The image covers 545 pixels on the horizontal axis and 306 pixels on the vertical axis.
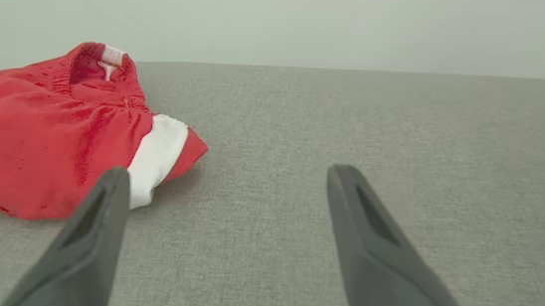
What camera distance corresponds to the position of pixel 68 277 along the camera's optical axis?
75 millimetres

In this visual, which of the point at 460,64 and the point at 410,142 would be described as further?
the point at 460,64

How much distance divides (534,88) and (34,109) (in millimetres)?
411

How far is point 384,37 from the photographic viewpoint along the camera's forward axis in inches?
24.96

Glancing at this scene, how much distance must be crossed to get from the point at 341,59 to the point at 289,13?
0.09 m

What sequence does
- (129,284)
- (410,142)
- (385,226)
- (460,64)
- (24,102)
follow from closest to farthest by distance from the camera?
(385,226), (129,284), (24,102), (410,142), (460,64)

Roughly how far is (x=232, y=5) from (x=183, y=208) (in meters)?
0.41

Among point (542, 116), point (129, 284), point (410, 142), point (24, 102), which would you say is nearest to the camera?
point (129, 284)

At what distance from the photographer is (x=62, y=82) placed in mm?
356

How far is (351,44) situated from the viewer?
25.24 inches

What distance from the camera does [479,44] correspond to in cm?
63.2

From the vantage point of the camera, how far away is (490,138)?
35.2cm

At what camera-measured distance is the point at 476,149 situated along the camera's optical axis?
0.34 metres

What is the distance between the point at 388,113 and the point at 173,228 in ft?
0.66

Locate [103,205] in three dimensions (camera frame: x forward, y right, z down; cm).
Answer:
(9.2, -3.3, 1.0)

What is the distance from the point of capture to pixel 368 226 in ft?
0.29

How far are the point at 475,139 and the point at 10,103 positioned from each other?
30.8cm

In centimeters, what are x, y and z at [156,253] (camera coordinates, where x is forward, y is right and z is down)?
(25.1, -6.1, 5.4)

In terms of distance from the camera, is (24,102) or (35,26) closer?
(24,102)

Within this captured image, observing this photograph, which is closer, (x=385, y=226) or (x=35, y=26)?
(x=385, y=226)

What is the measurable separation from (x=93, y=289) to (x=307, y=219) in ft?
0.66

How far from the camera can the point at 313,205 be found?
28.3cm

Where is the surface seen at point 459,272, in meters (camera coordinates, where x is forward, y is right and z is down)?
(0.245, 0.093, 0.059)
